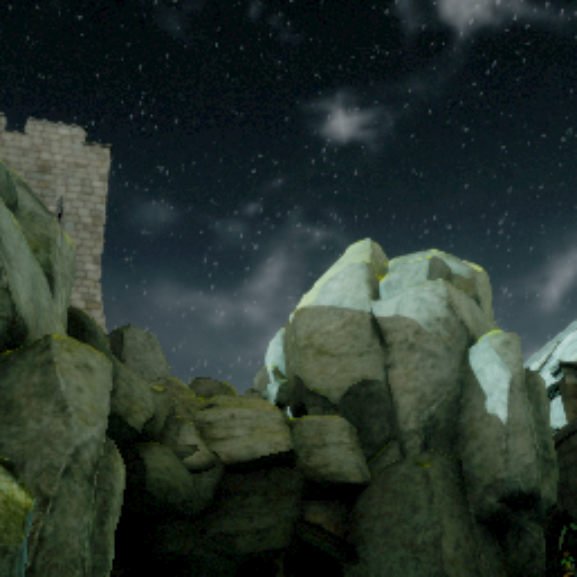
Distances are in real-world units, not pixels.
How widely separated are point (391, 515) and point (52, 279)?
515 inches

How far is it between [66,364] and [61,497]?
209cm

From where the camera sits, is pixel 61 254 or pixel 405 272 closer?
pixel 61 254

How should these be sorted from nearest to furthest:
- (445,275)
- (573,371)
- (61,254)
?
(61,254) < (445,275) < (573,371)

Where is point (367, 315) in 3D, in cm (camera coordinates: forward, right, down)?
(2706, 279, 118)

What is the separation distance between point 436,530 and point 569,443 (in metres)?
7.20

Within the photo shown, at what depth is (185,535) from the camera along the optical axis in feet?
65.2

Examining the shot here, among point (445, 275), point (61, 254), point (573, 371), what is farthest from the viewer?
point (573, 371)

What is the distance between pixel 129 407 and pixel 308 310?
12.1 m

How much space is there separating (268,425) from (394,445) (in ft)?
14.3

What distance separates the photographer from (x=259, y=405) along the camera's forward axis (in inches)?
897

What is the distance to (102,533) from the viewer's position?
35.7 feet

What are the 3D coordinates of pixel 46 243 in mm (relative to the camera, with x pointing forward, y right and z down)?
(14110, -4816, -821)

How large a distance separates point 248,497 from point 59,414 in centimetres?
1276

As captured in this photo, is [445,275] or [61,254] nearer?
[61,254]

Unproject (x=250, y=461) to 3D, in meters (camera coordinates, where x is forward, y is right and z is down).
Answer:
(21.10, -1.18, 5.28)

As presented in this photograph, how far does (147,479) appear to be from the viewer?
18.3 meters

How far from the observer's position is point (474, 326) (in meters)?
25.2

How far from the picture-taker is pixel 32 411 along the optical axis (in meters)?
9.72

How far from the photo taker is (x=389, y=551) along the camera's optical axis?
20.9 meters

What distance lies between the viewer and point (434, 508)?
2073cm

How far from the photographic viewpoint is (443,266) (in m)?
27.7
